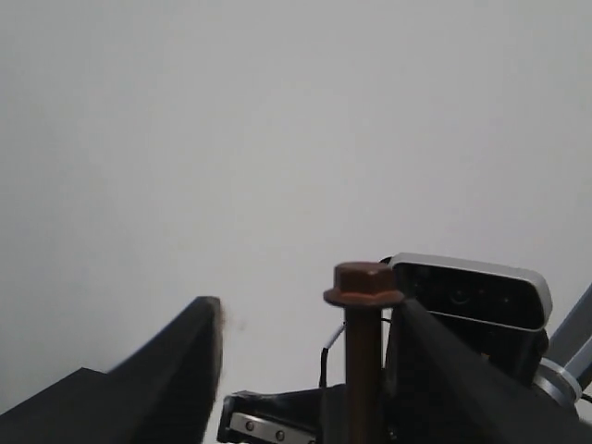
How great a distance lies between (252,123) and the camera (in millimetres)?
677

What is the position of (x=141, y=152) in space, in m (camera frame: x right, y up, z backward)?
(-0.244, 0.078, -0.718)

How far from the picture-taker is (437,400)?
0.086 m

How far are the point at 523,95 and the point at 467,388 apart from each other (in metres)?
0.609

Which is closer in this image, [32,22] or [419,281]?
[419,281]

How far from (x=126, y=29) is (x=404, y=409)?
2.291 feet

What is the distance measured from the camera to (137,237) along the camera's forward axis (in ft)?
2.441

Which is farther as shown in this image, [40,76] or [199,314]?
[40,76]

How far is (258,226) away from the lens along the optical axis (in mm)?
707

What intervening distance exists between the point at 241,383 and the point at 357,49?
1.812 ft

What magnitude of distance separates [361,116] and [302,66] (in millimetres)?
108

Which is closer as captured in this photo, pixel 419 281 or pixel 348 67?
pixel 419 281

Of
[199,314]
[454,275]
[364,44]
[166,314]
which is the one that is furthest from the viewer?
[166,314]

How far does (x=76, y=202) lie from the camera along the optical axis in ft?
2.445

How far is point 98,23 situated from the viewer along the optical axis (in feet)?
2.222

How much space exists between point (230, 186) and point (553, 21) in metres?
0.483

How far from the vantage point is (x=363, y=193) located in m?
0.670

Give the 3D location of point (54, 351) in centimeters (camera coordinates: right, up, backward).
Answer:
(-41.6, -25.5, -79.0)

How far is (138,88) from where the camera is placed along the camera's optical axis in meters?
0.695

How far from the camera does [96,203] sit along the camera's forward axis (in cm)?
74.3

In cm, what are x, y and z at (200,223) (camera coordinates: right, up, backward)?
(-15.3, -3.4, -72.3)

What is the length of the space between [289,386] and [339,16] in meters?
0.565

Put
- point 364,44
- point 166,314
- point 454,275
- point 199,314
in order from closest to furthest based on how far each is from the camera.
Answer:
point 199,314 < point 454,275 < point 364,44 < point 166,314
